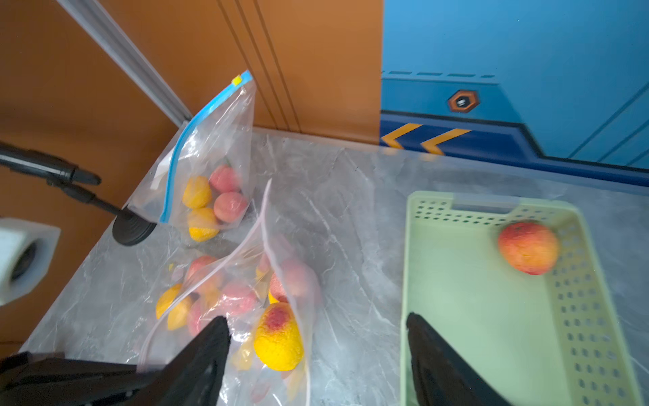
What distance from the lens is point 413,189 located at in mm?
443

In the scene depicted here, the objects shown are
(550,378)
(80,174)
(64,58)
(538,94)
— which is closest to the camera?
(550,378)

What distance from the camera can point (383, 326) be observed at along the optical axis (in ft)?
1.150

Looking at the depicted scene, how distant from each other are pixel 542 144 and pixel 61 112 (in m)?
0.943

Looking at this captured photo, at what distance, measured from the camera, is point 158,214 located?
0.314m

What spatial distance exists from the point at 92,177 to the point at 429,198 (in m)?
0.582

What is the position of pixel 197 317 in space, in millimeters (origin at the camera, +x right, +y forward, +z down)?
(-189, 360, 175)

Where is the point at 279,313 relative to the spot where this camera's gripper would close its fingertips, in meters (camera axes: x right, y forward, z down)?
(-0.045, 0.171, 0.075)

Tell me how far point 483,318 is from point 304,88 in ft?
1.579

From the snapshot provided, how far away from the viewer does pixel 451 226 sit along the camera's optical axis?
389mm

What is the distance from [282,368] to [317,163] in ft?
1.211

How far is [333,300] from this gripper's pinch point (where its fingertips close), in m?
0.309

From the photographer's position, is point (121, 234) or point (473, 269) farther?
point (121, 234)

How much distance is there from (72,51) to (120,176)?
0.877 feet

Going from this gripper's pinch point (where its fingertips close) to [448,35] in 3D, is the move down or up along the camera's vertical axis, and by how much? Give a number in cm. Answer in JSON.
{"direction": "up", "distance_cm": 25.8}

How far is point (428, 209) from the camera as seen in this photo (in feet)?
1.207

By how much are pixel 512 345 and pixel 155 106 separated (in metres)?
0.919

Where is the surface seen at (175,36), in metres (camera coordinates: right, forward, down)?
(-0.300, 0.482, -0.319)

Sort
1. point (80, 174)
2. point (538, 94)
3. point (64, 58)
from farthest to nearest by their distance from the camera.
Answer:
point (64, 58) > point (80, 174) > point (538, 94)

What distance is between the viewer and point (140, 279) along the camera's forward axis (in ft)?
1.586

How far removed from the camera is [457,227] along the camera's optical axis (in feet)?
1.269

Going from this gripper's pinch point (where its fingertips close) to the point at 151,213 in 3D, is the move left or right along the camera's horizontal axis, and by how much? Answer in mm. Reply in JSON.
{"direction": "left", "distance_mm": 228}

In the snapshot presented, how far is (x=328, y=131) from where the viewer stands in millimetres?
558

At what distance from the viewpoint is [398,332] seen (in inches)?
13.50

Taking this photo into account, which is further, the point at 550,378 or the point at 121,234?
the point at 121,234

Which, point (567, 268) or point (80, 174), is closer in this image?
point (567, 268)

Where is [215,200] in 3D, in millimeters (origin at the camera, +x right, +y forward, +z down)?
(-210, 471, 3)
